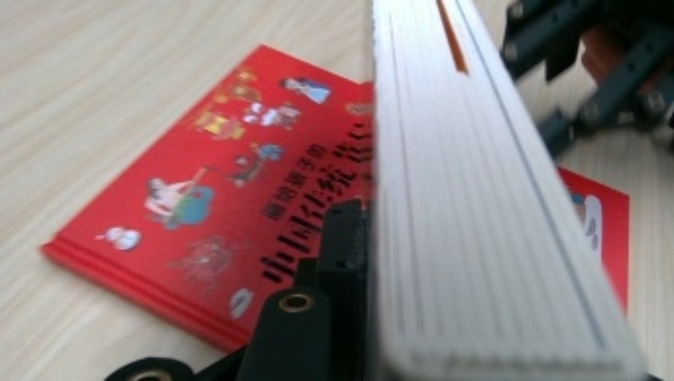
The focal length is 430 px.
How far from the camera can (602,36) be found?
213 millimetres

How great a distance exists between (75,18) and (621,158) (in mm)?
375

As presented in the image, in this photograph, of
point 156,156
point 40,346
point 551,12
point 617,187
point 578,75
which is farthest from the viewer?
point 578,75

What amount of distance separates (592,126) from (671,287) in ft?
0.385

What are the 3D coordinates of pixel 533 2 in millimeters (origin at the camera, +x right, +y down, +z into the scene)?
(90, -86, 194)

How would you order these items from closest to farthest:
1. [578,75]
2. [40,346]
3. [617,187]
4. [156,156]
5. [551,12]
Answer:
[40,346] → [551,12] → [156,156] → [617,187] → [578,75]

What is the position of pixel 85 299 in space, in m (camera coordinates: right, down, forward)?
(-0.104, 0.045, 0.179)

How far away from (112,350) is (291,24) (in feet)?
0.810

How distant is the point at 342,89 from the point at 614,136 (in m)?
0.191

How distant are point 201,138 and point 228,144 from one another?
0.015 metres

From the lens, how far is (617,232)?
0.733 feet

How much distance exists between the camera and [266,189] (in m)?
0.211

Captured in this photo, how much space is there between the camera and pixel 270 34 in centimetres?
31.0

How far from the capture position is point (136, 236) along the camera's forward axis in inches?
7.36

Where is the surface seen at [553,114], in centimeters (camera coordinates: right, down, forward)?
(9.1, -3.2, 17.6)

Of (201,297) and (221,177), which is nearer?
(201,297)

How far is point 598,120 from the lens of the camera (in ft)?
0.550

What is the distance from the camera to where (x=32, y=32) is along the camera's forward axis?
0.279m

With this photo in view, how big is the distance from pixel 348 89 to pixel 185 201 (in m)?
0.122

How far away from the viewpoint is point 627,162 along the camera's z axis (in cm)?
27.4

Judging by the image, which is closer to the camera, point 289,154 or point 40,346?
point 40,346

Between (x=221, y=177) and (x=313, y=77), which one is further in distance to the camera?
(x=313, y=77)

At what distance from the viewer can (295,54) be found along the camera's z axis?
0.300 m
